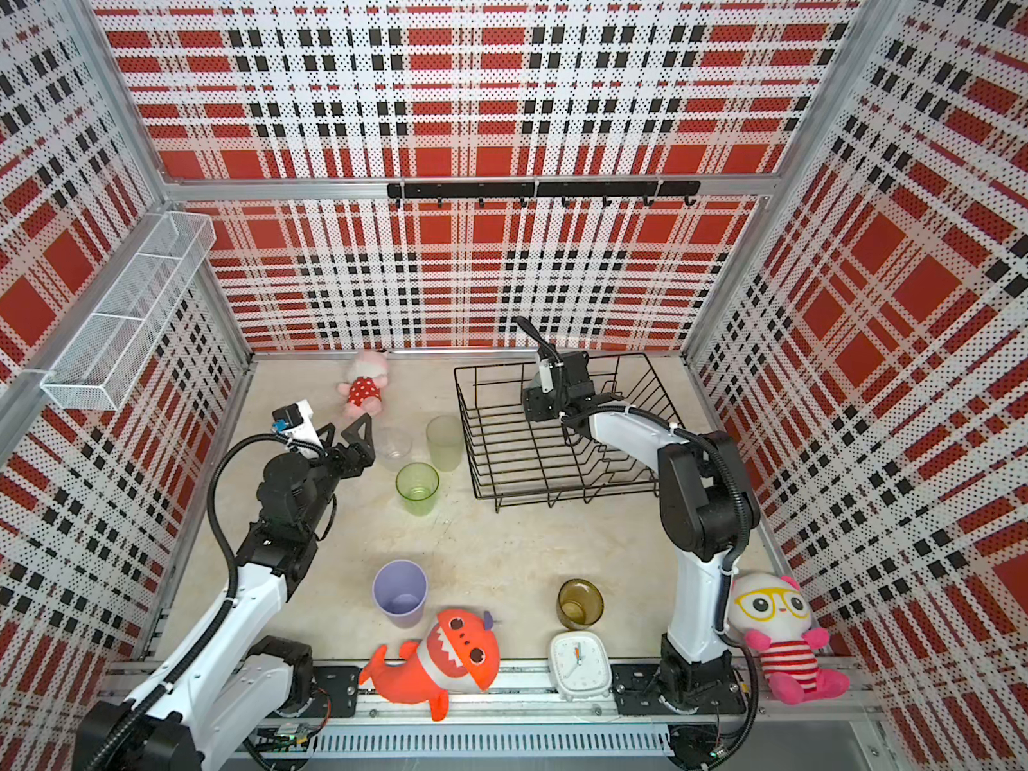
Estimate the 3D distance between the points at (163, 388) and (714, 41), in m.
1.148
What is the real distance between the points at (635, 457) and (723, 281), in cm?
66.4
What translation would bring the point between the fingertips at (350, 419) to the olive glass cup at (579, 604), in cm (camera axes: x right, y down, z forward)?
39.6, 33.0, 5.1
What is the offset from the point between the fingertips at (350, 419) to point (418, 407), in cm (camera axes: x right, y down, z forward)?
9.2, -1.5, 34.7
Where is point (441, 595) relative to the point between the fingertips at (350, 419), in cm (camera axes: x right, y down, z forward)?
15.1, 32.2, 6.8
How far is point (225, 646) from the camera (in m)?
0.475
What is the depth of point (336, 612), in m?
0.832
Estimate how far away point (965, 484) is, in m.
0.609
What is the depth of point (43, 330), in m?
0.665
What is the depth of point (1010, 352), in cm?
55.6
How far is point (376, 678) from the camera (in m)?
0.742
